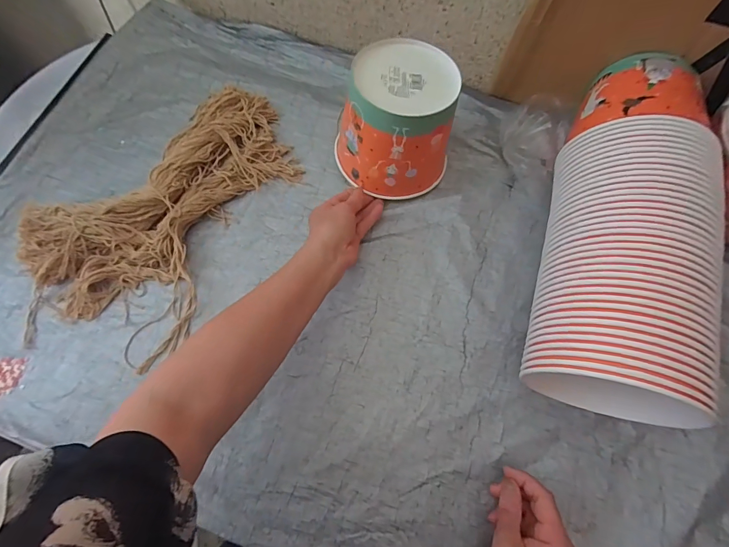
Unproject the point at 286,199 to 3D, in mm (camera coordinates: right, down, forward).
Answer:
(-113, -106, 537)

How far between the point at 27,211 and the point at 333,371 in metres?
0.476

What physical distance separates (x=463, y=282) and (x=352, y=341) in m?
0.168

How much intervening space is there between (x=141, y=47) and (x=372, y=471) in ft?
2.431

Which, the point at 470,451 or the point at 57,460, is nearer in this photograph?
the point at 57,460

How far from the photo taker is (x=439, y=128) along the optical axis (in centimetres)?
44.3

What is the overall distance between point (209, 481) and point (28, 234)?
0.386m

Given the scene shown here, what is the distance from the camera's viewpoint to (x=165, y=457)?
0.909ft

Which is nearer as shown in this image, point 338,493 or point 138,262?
point 338,493

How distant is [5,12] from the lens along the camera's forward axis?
3.537ft

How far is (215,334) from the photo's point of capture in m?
0.334

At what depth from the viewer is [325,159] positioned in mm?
566

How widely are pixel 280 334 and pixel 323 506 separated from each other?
204mm

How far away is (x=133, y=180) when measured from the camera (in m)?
0.550

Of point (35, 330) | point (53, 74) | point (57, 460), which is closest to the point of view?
point (57, 460)

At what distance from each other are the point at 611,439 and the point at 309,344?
1.238 ft

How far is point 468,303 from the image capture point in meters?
0.489

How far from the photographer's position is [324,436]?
1.431ft

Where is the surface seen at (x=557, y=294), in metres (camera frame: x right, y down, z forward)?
(0.215, 0.023, 0.416)

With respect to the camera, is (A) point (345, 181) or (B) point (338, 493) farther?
(A) point (345, 181)

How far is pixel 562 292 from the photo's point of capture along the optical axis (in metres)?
0.412

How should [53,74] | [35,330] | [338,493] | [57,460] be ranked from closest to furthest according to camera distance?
[57,460]
[338,493]
[35,330]
[53,74]

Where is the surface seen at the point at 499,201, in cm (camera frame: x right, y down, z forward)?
(19.6, -10.5, 54.2)
